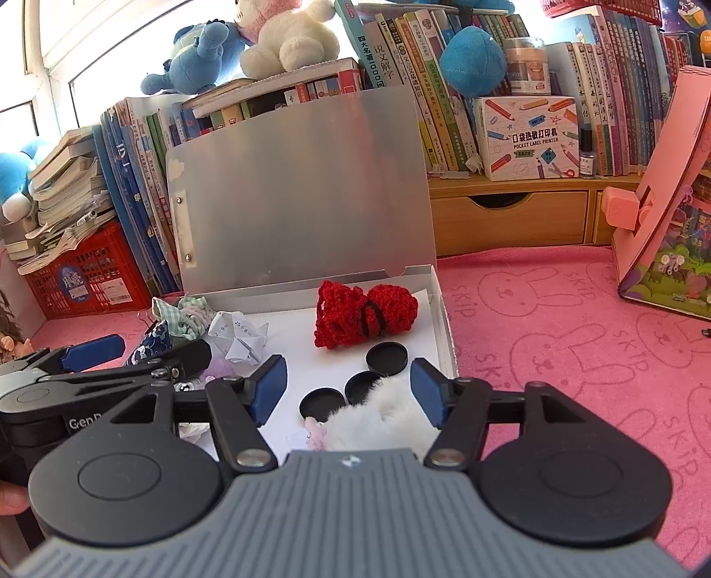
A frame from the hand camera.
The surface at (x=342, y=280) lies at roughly 0.33 m from the camera.
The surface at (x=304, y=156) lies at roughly 0.34 m from the camera.
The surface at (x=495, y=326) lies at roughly 0.27 m from the camera.
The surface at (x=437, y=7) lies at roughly 0.29 m from the camera.
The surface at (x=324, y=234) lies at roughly 0.36 m from the camera.
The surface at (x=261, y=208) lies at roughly 0.36 m from the camera.
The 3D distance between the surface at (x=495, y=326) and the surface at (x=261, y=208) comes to 0.28 m.
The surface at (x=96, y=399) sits 0.10 m from the camera.
